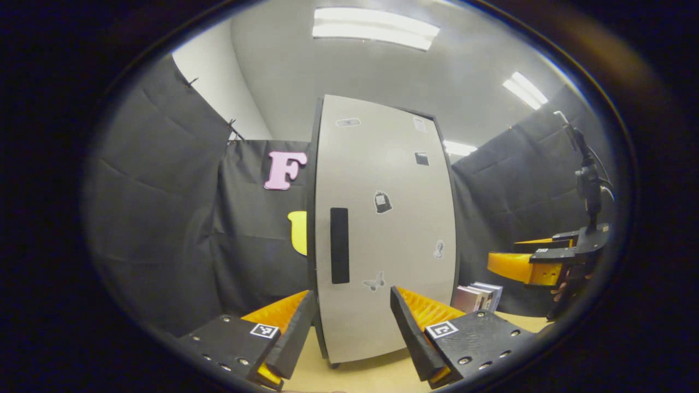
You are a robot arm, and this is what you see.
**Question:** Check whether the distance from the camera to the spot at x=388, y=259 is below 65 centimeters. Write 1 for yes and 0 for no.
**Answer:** 1

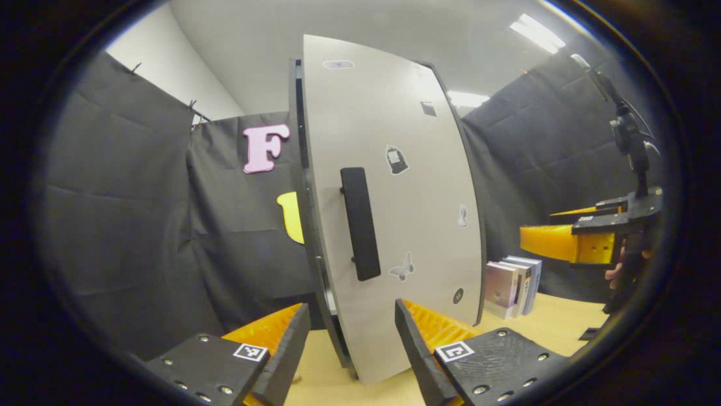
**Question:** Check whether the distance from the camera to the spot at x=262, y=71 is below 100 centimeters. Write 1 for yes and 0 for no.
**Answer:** 0

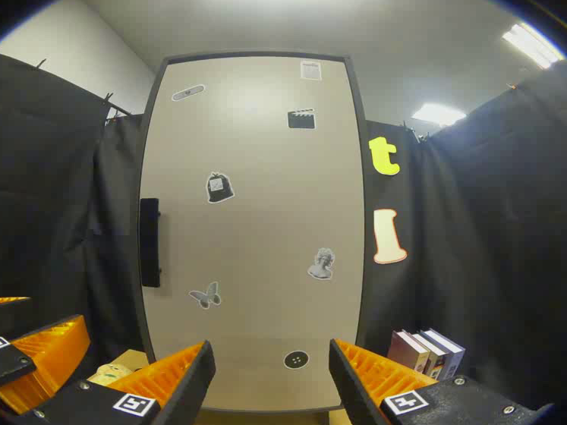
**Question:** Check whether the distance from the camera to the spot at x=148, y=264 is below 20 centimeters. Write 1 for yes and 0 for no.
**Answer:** 0

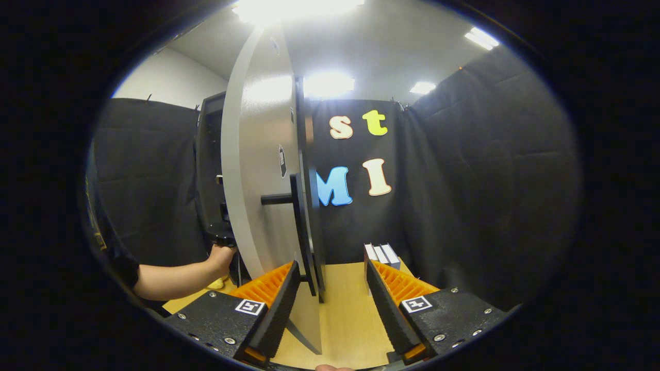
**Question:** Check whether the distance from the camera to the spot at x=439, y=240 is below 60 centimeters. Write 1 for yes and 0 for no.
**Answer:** 0

